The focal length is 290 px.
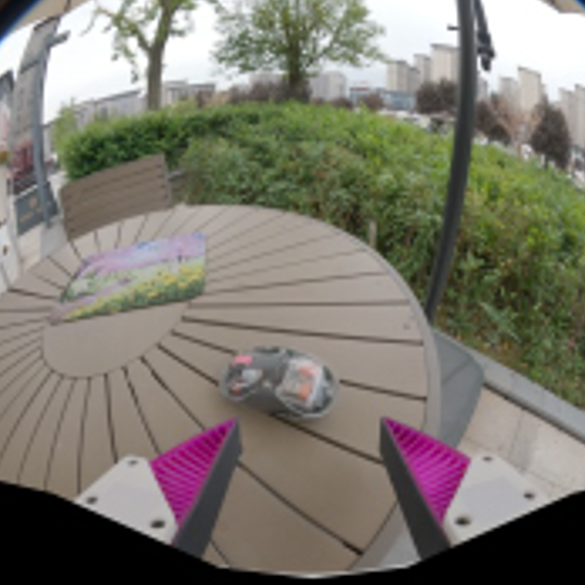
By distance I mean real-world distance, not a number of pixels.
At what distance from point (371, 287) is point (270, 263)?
6.11 inches

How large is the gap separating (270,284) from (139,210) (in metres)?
0.971

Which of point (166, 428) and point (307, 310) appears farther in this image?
point (307, 310)

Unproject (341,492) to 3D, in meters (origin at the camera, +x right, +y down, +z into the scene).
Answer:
(0.033, 0.144, 0.175)

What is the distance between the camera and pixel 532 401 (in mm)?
998

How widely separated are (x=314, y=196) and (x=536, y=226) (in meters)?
1.479

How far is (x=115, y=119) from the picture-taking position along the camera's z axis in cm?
274.9

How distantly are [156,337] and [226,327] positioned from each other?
8.6 cm

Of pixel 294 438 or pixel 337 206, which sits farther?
pixel 337 206

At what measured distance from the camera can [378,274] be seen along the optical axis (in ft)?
1.376

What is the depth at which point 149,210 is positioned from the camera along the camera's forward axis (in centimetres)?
109.8

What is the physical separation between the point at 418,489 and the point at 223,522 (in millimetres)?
154

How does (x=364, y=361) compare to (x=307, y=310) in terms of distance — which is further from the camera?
(x=307, y=310)

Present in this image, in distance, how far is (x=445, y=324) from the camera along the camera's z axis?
1.455 meters

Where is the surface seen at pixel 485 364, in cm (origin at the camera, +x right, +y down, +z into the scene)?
(97.3, 35.4, 122.2)

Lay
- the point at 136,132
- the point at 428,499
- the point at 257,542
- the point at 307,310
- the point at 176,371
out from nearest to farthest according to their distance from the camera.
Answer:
1. the point at 428,499
2. the point at 257,542
3. the point at 176,371
4. the point at 307,310
5. the point at 136,132

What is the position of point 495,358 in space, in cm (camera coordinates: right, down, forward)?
(109.2, 33.9, 128.1)

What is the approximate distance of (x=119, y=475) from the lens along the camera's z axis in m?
0.079

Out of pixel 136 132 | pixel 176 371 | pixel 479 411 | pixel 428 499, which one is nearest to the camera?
pixel 428 499

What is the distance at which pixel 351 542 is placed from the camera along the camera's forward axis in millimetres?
140

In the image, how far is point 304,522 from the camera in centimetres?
15.6

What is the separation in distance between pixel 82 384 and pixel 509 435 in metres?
1.455

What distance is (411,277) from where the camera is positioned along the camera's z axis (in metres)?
1.574
